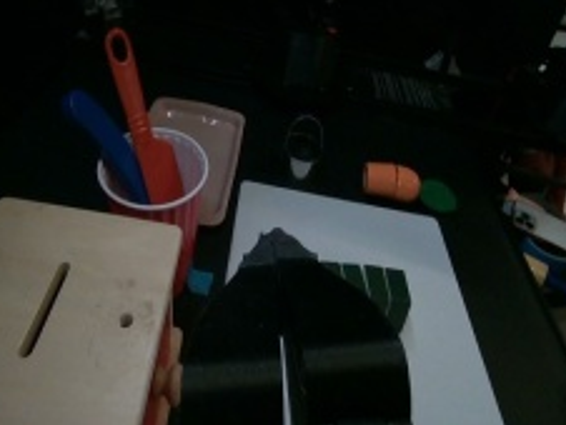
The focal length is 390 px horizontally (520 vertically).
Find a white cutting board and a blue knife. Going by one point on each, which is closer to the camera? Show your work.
White cutting board: at (457, 381), depth: about 40.4 cm
Blue knife: at (91, 128), depth: about 35.0 cm
Compare the depths: 35.0 < 40.4
Closer to the camera: blue knife
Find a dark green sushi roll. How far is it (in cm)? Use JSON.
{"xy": [376, 286], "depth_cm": 41.4}
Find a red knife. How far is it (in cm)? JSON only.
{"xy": [128, 98], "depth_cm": 39.4}
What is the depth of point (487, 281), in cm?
50.4
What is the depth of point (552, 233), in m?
0.829
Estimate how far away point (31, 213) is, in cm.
30.7
